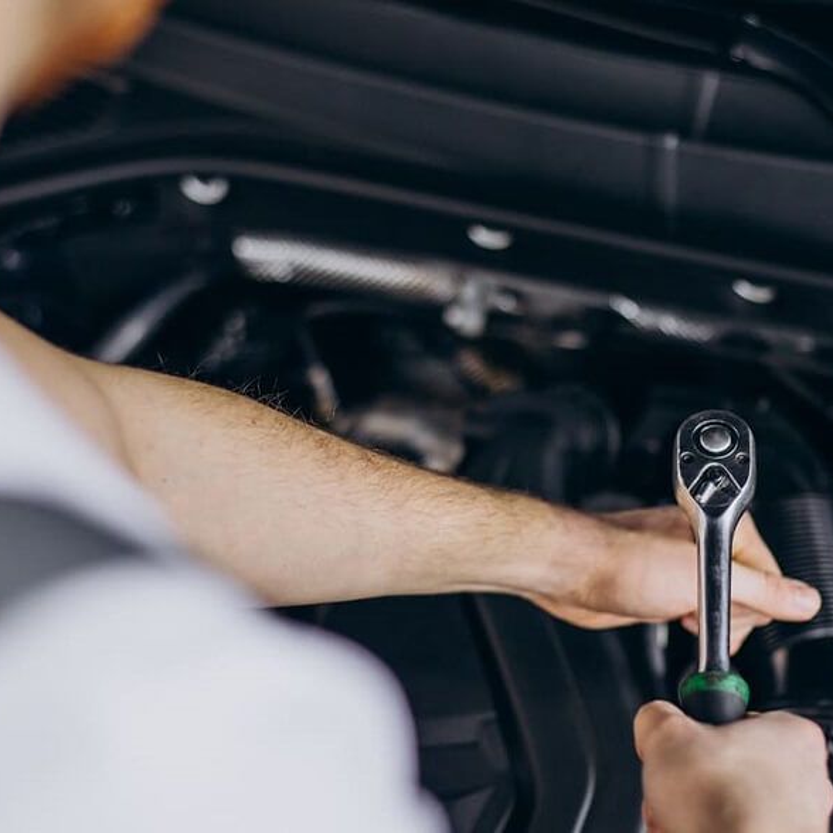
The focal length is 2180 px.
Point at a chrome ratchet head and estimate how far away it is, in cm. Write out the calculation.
Position in the image: (714, 468)
Opposite edges: (697, 537), (716, 411)
Apparent size = √((716 − 697)² + (537 − 411)²) = 127 px
Real size ≈ 6.3 cm
Depth = focal length × real size / apparent size = 2180 × 6.3 / 127 = 108.1 cm
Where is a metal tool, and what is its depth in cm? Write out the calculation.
Position in the image: (714, 527)
Opposite edges: (714, 411), (714, 721)
Apparent size = 721 − 411 = 310 px
Real size ≈ 15.4 cm
Depth = focal length × real size / apparent size = 2180 × 15.4 / 310 = 108.3 cm
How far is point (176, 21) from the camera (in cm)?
133.0
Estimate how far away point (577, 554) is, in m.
1.189
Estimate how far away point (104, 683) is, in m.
0.781
